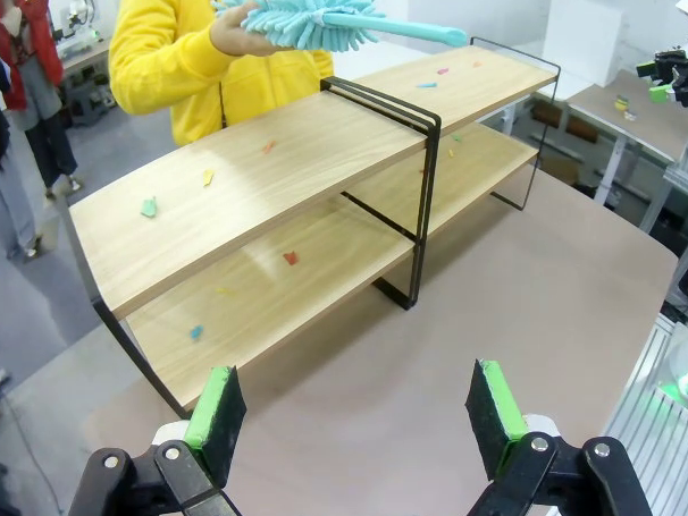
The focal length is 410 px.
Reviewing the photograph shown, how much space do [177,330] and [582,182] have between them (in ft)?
8.986

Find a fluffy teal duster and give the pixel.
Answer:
(316, 14)

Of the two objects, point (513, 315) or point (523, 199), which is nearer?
point (513, 315)

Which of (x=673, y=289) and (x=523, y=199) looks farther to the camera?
(x=673, y=289)

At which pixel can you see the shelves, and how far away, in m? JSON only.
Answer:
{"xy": [304, 157], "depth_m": 0.447}

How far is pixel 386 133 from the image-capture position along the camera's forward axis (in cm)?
48.4

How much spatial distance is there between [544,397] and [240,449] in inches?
18.91

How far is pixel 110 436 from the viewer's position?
0.544 m

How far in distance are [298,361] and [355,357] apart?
0.094m

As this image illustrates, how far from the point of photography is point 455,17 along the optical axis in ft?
7.487

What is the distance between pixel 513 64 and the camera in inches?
27.03

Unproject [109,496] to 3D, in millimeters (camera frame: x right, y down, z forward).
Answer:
(-55, 55, 74)

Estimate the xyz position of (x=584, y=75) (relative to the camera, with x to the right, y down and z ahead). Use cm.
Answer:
(132.2, -101.7, 185.9)

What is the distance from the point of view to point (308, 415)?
1.923ft

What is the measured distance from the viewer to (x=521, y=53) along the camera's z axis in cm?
70.7

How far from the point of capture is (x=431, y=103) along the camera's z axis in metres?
0.537

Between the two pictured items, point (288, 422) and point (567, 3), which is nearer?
point (288, 422)

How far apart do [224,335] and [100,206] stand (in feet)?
0.718

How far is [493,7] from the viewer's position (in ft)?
7.864
